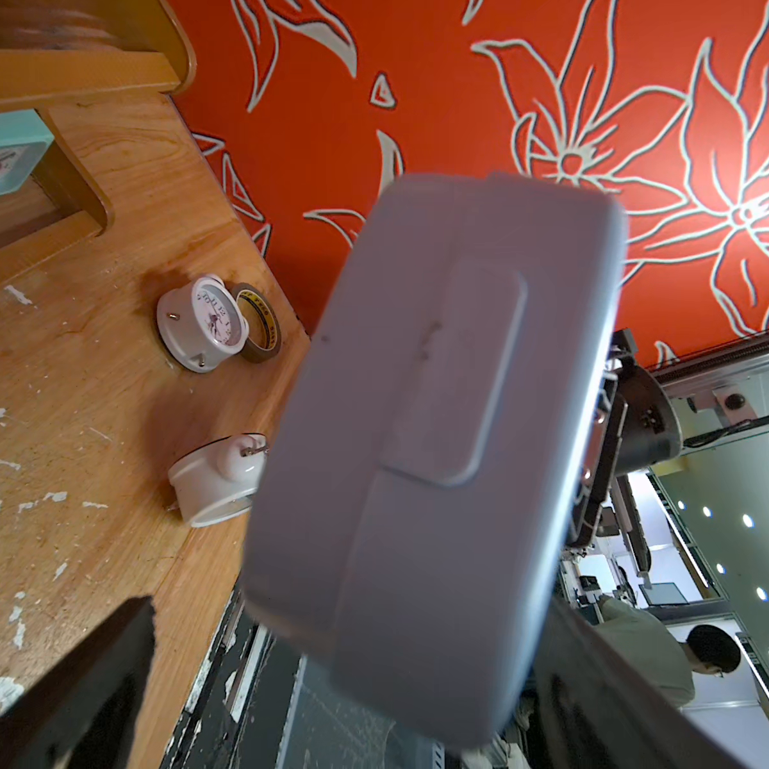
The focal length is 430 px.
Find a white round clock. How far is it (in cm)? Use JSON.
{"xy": [200, 322], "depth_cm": 41.9}
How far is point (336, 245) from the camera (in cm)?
73.3
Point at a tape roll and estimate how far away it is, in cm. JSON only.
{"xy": [261, 348], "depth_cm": 58.1}
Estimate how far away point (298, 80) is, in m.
0.63
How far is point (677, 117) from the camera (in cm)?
55.7
